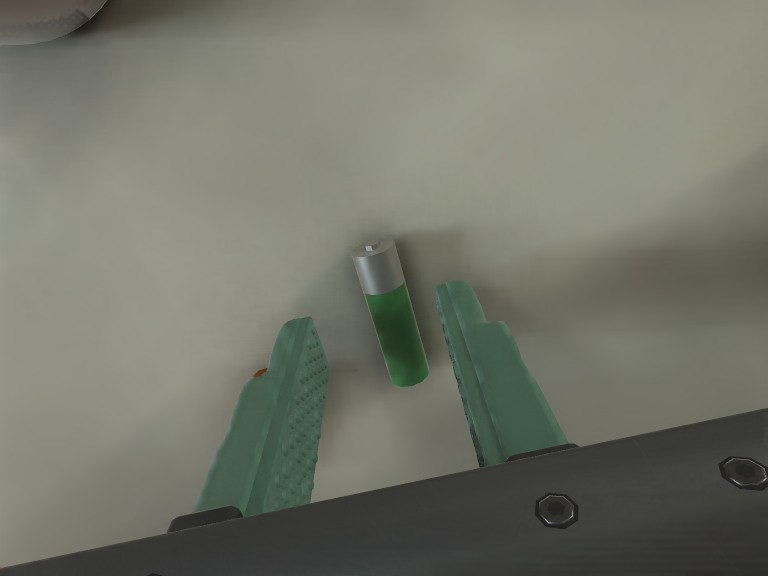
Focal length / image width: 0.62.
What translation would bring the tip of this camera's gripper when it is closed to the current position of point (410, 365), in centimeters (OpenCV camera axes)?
(1.0, 1.3, 0.9)

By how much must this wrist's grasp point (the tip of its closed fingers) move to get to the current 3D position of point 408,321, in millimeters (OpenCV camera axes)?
(9, -2, 4)

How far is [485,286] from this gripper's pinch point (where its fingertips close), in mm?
40

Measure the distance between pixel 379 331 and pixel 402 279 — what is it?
0.063ft

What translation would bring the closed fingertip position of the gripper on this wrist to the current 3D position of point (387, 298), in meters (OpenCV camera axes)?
(0.002, -0.009, -0.002)

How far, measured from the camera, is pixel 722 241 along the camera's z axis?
0.159 metres

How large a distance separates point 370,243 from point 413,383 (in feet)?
0.165

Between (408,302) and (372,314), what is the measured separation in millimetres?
12

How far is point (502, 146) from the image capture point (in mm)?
145

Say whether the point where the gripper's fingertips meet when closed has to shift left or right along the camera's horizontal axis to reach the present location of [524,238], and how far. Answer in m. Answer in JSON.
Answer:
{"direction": "right", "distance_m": 0.047}

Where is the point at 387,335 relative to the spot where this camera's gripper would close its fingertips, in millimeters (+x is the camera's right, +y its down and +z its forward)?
(2, 3, 4)

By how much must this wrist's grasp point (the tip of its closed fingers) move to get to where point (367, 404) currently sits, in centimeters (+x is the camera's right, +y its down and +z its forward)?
(-0.5, 3.2, 3.2)

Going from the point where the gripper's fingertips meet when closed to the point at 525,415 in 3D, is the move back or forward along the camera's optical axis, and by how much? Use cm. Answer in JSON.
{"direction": "back", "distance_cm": 6.6}

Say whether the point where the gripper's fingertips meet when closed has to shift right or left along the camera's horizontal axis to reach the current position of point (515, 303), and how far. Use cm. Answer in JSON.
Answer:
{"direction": "right", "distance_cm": 4.7}

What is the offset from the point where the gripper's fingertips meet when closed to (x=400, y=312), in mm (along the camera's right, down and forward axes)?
(6, -5, 1)

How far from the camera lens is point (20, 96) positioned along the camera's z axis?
137 mm

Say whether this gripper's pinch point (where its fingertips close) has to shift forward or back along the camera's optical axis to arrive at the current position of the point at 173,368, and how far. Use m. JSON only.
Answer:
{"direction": "forward", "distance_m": 0.023}

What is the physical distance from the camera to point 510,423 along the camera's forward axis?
0.086m

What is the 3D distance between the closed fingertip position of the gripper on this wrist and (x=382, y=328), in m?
0.004

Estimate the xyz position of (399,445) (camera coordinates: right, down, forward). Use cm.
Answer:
(0.6, 6.3, 19.3)
